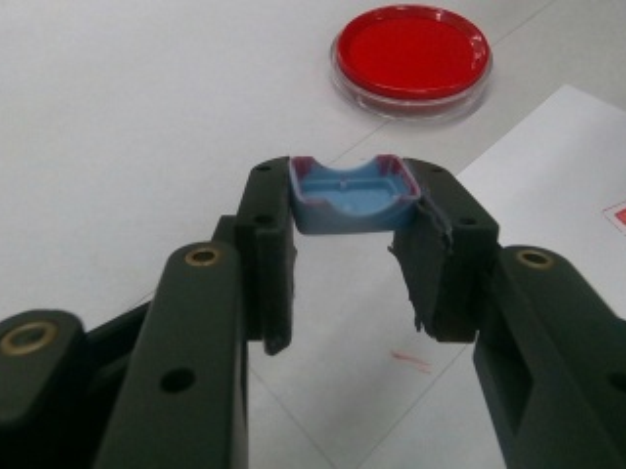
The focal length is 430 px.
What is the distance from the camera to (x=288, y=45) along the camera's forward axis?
24.2cm

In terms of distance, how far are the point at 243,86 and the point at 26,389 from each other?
0.200 meters

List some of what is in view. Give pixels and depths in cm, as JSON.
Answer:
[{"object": "shallow blue cap", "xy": [353, 198], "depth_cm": 8.0}]

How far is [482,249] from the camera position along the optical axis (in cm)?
6.7

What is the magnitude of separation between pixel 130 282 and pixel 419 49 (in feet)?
0.574

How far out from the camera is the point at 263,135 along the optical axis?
0.202 m

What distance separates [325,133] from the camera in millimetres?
201

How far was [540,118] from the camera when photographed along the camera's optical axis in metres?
0.200

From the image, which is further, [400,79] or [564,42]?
[564,42]

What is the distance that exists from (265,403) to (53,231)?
116mm

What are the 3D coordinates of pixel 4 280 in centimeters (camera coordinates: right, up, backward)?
(-11.9, -1.8, -16.5)

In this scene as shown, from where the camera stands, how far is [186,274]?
0.071 m

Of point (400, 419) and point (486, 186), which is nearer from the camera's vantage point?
point (400, 419)

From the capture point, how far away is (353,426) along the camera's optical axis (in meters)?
0.130

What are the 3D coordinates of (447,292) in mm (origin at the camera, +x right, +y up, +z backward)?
(22, -10, -71)

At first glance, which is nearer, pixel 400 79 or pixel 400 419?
pixel 400 419

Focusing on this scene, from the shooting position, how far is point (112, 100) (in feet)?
0.729

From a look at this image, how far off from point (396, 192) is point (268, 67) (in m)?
0.177
